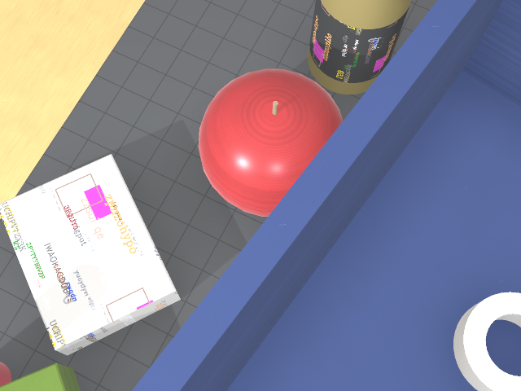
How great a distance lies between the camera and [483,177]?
0.41 meters

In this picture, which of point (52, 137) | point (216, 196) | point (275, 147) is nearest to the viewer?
point (275, 147)

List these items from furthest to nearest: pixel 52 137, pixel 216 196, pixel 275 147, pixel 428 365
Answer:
pixel 52 137 > pixel 216 196 > pixel 428 365 > pixel 275 147

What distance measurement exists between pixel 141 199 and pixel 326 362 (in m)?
0.14

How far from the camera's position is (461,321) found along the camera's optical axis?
0.37 m

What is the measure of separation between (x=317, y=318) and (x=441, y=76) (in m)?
0.15

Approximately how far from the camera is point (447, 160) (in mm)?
409

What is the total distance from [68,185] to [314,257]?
14.5 centimetres

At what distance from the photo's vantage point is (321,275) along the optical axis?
38.4cm

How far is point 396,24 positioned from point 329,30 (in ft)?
0.12

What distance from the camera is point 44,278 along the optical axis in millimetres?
358

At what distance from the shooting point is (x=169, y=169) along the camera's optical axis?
0.41 meters

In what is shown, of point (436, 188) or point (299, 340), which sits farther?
point (436, 188)

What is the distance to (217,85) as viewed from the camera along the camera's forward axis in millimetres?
427

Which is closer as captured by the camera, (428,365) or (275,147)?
(275,147)

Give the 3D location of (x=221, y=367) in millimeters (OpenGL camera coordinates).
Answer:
(-15, -67, -267)

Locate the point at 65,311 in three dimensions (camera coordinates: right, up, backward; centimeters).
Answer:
(-10.1, -6.0, -35.2)

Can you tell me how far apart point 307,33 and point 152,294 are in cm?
19.8

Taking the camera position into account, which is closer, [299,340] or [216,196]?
[299,340]

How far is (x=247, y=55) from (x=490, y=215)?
179 mm

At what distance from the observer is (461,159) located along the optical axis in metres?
0.41

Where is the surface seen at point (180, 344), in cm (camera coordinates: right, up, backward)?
(-2.4, -4.5, -20.6)

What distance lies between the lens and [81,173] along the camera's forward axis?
378 millimetres
